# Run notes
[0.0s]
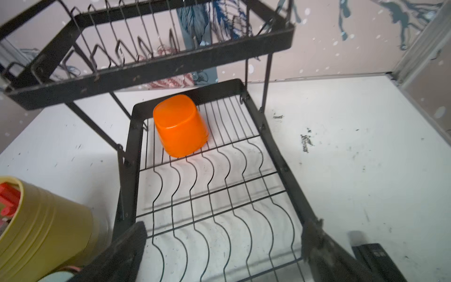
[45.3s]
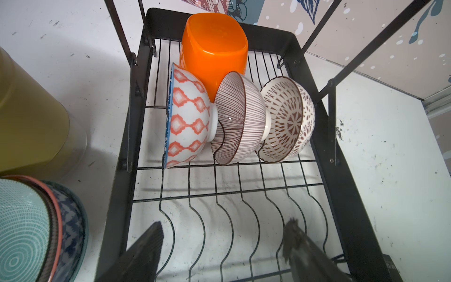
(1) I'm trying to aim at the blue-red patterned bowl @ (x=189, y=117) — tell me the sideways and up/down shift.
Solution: Left: 3.2 cm and up: 3.6 cm
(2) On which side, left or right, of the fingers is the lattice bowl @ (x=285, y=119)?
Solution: Right
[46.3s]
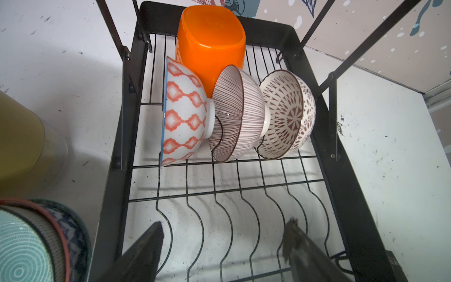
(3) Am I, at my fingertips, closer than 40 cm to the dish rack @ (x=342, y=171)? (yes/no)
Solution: Yes
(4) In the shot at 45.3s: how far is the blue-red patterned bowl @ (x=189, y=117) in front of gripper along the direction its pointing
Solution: Roughly 8.3 cm
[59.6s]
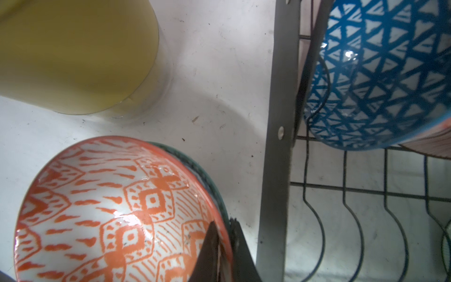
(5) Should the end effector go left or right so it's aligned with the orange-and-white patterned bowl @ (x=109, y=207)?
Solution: Left
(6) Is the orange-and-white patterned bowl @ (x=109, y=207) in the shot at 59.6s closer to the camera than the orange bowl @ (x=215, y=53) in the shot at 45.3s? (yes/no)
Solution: Yes
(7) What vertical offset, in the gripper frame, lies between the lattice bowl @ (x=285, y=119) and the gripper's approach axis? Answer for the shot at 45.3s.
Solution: Up: 1.3 cm
